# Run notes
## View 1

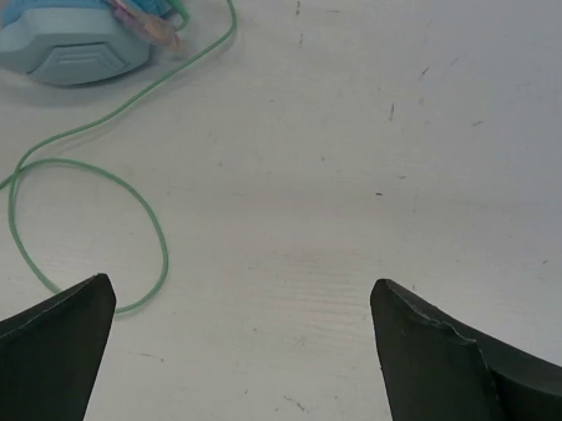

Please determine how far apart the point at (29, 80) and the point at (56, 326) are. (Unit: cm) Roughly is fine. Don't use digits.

forty-two centimetres

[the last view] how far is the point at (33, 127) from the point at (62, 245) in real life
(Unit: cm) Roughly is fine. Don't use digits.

twelve centimetres

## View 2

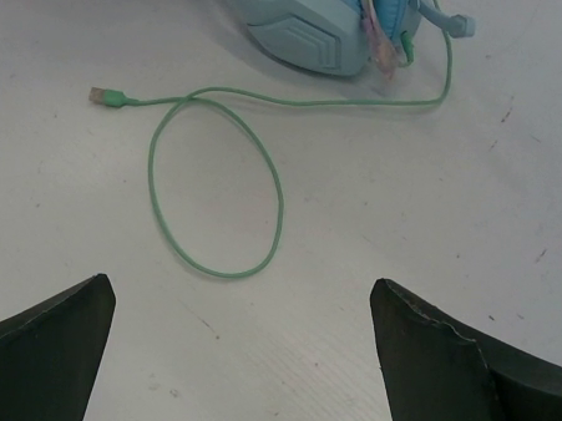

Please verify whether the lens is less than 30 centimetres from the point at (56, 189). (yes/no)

no

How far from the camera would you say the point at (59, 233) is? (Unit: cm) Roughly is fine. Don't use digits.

thirty-eight centimetres

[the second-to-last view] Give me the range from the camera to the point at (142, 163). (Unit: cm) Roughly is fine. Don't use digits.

forty-one centimetres

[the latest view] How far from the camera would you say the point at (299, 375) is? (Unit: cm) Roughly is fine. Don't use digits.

thirty-three centimetres

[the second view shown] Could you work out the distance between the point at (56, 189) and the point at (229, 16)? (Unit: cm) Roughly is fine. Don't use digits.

twenty-four centimetres

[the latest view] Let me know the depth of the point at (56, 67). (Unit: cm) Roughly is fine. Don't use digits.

forty-five centimetres

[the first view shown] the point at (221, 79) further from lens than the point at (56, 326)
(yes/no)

yes

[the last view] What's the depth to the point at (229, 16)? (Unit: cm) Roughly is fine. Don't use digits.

forty-nine centimetres

